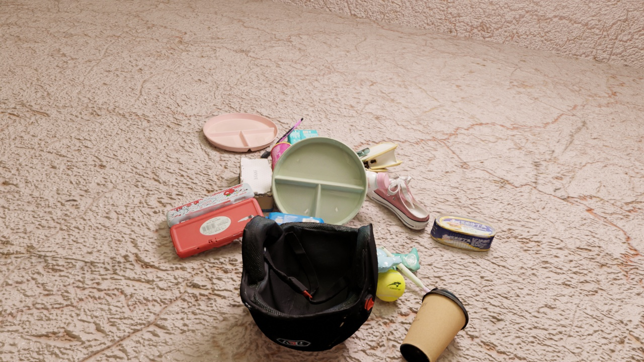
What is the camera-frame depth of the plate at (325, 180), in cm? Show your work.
Opposite edges: (271, 181), (367, 181)
Actual size across the line of sight ≈ 22.9 cm
Size in the image = 367 - 271 = 96 px
Focal length ≈ 460 px
Depth = focal length × actual size / size in the image = 460 × 22.9 / 96 = 109.7 cm
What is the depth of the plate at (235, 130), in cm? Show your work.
Opposite edges: (203, 132), (277, 132)
Actual size across the line of sight ≈ 23.1 cm
Size in the image = 277 - 203 = 74 px
Depth = focal length × actual size / size in the image = 460 × 23.1 / 74 = 143.6 cm
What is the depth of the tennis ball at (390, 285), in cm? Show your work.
Opposite edges: (391, 269), (390, 301)
Actual size across the line of sight ≈ 6.6 cm
Size in the image = √((391 - 390)² + (301 - 269)²) = 32 px
Depth = focal length × actual size / size in the image = 460 × 6.6 / 32 = 94.9 cm
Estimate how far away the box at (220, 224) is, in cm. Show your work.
Opposite edges: (171, 238), (259, 204)
Actual size across the line of sight ≈ 20.9 cm
Size in the image = √((259 - 171)² + (238 - 204)²) = 94 px
Depth = focal length × actual size / size in the image = 460 × 20.9 / 94 = 102.3 cm
